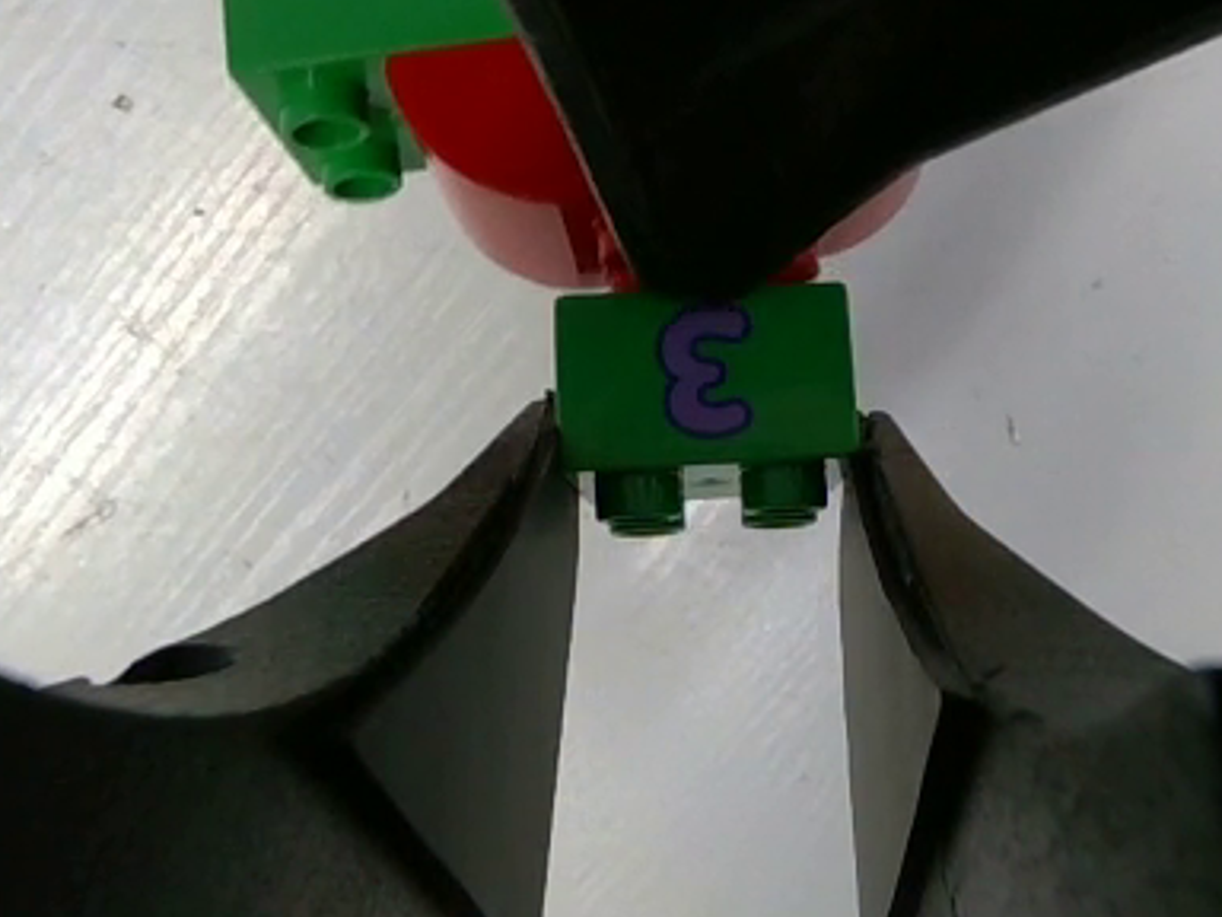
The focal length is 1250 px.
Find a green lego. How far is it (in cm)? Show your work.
Position in the image: (685, 399)
Endpoints: (558, 417), (853, 402)
Apparent size = sqrt((853 - 558)^2 + (417 - 402)^2) = 295 px
Real size ≈ 3.1 cm
Distance from the camera = focal length * real size / apparent size = 1250 * 3.1 / 295 = 13.1 cm
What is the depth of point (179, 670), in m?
0.073
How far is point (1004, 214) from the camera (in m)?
0.248
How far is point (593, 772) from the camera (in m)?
0.250
